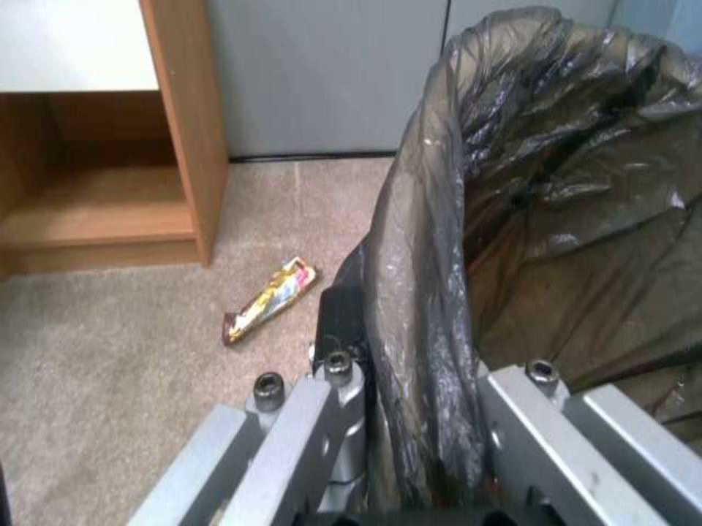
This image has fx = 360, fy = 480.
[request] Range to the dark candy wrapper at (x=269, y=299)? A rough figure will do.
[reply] 65 cm or so.
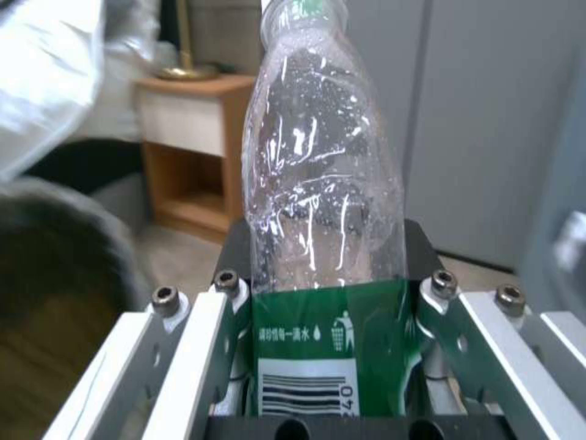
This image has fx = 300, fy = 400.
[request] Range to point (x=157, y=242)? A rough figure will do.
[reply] 115 cm or so.
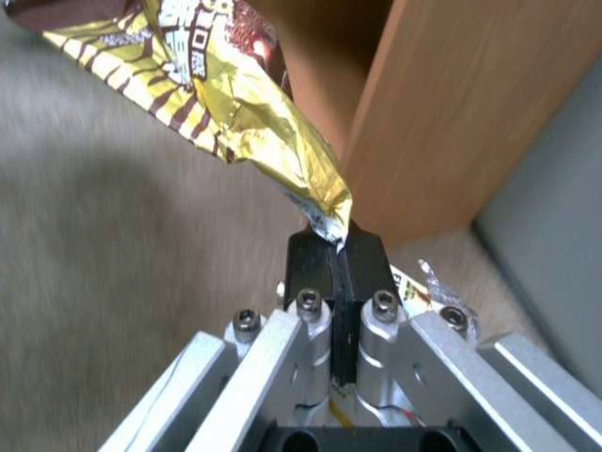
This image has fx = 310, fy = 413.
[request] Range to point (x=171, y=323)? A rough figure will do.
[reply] 32 cm or so.
